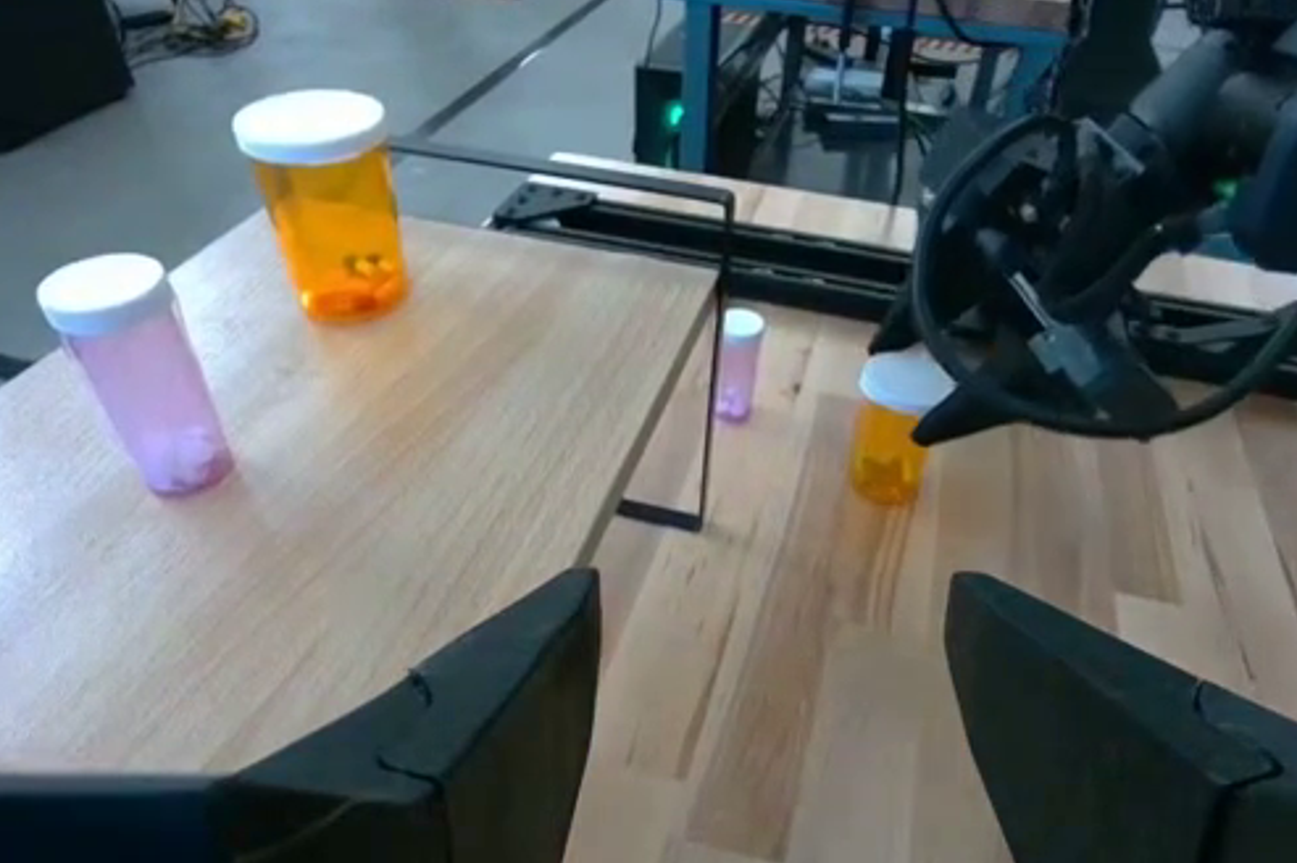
longest side of the pink bottle at <109, 295>:
6.4cm.
viewer distance to the pink bottle at <109, 295>:
19.7cm.
larger camera distance the white cap at <314, 127> or the smaller orange bottle at <903, 380>:
The smaller orange bottle.
